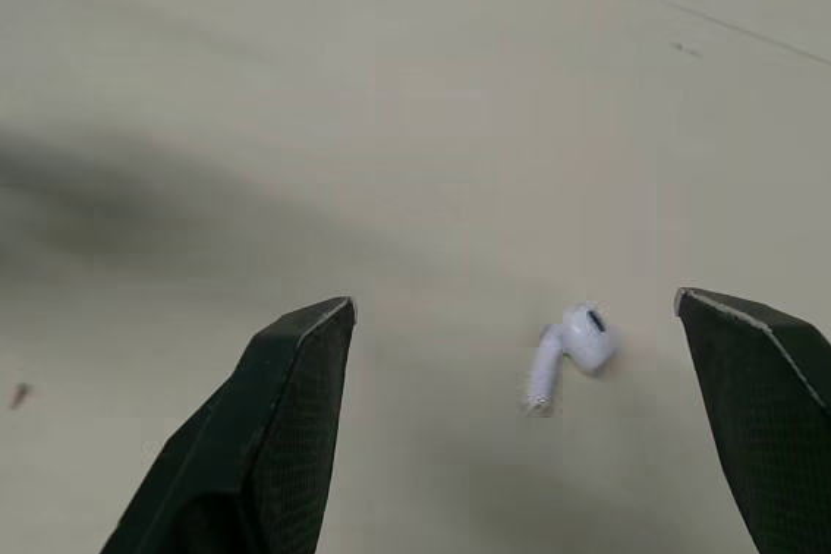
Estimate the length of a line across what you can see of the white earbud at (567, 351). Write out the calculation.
Real size ≈ 2.8 cm
Edges: (527, 389), (603, 320)
Size in pixels = √((603 − 527)² + (389 − 320)²) = 103 px
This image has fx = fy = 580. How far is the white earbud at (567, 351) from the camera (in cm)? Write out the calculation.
Distance from the camera = focal length × real size / size in pixels = 580 × 2.8 / 103 = 15.8 cm
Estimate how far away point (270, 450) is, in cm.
6.3
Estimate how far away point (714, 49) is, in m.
0.232
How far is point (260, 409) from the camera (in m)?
0.064
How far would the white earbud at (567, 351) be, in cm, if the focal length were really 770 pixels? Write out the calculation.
Distance from the camera = focal length × real size / size in pixels = 770 × 2.8 / 103 = 20.9 cm
